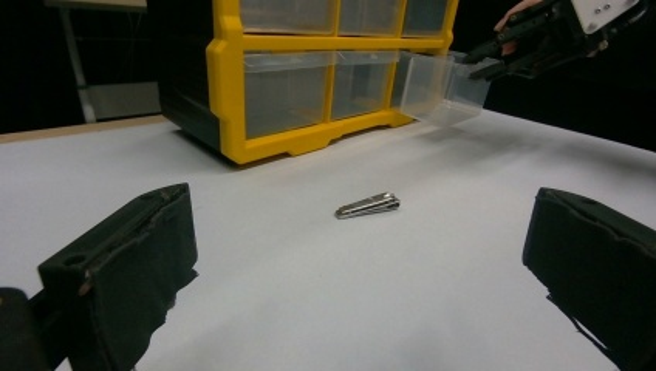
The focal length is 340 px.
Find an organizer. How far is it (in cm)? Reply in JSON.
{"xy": [285, 73], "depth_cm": 33.2}
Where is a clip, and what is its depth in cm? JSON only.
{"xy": [381, 203], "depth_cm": 28.1}
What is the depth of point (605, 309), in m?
0.070
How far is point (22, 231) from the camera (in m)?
0.220
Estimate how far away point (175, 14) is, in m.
0.307
